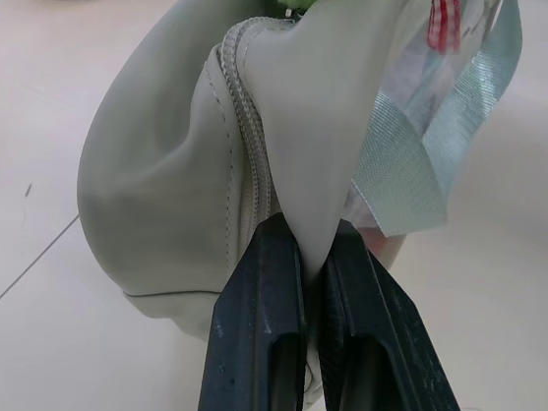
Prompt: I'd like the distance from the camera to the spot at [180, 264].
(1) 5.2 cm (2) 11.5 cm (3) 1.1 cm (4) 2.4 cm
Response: (2)

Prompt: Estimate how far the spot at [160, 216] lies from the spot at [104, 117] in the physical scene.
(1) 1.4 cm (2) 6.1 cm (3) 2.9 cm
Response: (3)

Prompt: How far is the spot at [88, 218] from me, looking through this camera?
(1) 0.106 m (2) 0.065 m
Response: (1)

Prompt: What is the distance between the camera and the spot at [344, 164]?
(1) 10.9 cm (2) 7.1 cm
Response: (2)

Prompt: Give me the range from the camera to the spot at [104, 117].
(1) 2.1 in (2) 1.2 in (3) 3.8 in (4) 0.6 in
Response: (3)

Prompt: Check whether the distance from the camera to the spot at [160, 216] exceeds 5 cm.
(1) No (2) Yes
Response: (2)

